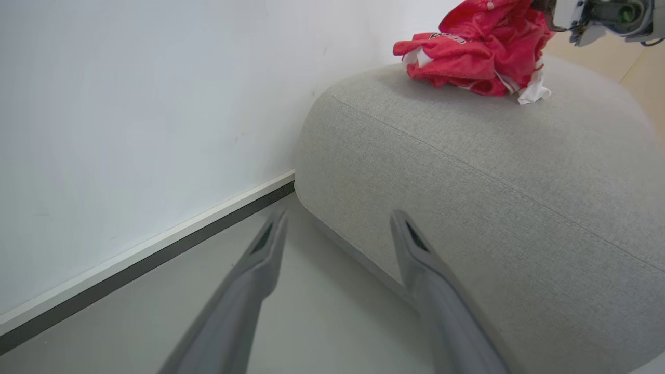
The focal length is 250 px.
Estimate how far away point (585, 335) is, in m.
0.254
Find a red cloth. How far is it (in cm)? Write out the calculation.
Location: (488, 43)
Endpoints: (394, 47), (542, 47)
Apparent size = 542 − 394 = 148 px
True size ≈ 19.3 cm
Depth = focal length × true size / apparent size = 250 × 19.3 / 148 = 32.6 cm
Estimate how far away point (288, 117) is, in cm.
54.7
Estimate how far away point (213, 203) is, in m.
0.523
